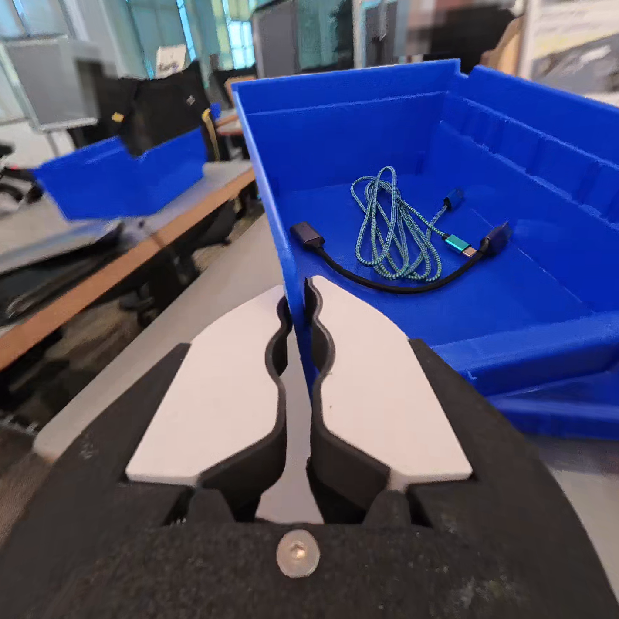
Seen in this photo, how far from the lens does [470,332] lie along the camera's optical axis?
0.222 metres

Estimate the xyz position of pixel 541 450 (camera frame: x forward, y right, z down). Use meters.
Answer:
(0.321, 0.209, 0.128)

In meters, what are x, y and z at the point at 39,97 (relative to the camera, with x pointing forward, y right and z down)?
(1.423, -1.111, -0.869)

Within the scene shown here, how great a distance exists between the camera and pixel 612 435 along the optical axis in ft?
0.976

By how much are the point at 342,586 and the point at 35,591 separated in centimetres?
4.2

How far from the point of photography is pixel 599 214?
21.6 cm

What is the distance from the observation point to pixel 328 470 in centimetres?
7.2

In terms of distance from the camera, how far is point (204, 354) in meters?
0.090

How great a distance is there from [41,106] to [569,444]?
2000mm

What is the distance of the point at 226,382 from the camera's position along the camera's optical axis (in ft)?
0.267

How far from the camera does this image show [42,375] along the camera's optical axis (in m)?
1.544

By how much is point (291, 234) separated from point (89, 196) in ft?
1.711

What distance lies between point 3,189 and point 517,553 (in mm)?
1011

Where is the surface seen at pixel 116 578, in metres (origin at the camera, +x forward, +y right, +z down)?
(0.046, -0.026, 0.036)

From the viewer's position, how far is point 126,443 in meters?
0.067

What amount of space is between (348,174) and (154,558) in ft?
1.215

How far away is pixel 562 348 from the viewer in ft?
0.449

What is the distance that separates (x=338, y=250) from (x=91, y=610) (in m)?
0.267
